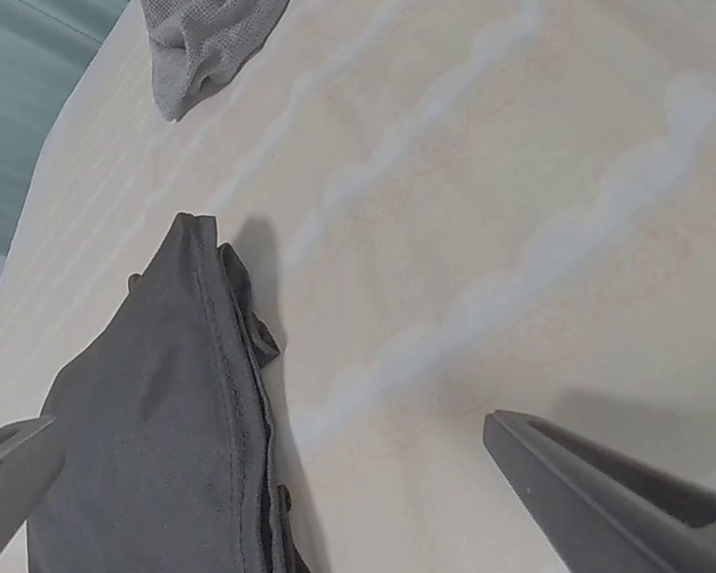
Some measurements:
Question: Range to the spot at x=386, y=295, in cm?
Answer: 16.6 cm.

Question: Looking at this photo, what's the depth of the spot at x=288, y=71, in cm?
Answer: 25.5 cm.

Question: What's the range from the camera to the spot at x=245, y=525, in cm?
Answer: 16.0 cm.

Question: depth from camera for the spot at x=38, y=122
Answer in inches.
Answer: 61.3 in.

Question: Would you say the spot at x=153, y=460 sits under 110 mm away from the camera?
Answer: No.

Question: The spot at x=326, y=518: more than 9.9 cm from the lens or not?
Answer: Yes.

